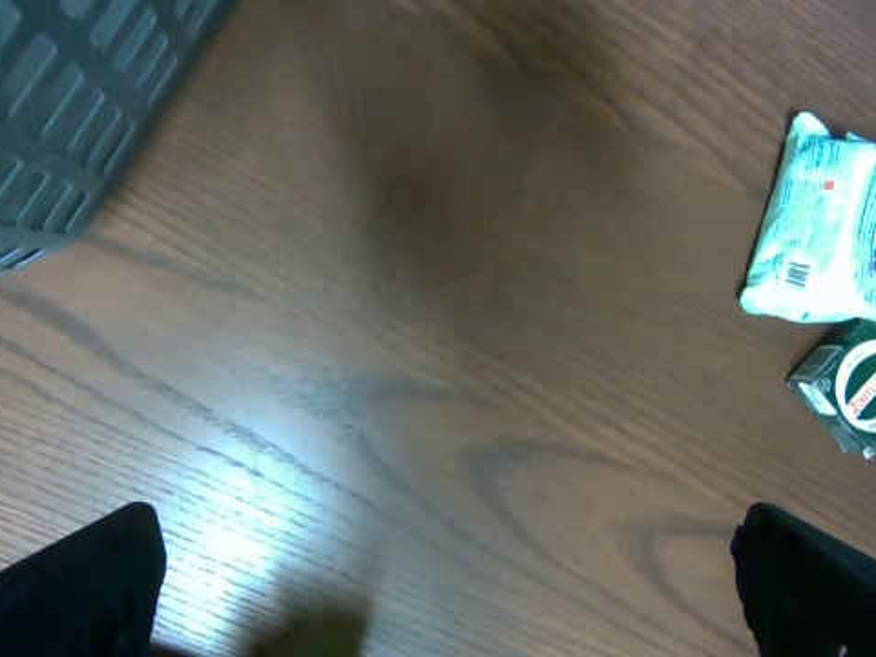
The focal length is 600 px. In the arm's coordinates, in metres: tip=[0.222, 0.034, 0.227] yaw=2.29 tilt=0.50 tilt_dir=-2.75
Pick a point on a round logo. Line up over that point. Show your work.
Round logo: at (875, 373)
Going straight down, the gripper lands at: (367, 394)
Offset right in the image ≈ 0.302 m
Offset up in the image ≈ 0.014 m
Image right, in the arm's axes = (cos(yaw), sin(yaw)) = (cos(2.29), sin(2.29)) = (-0.659, 0.752)
Image up, in the arm's axes = (-sin(yaw), cos(yaw)) = (-0.752, -0.659)
Move = offset right · image right + offset up · image up = 0.302 · (-0.659, 0.752) + 0.014 · (-0.752, -0.659) = (-0.210, 0.218) m
New position = tip + move = (0.222, 0.034) + (-0.210, 0.218) = (0.012, 0.252) m
Length of the move = √((-0.210)² + 0.218²) = 0.303 m
Lined up to begin with (within 0.02 m)? 0.303 ≥ 0.02, so no
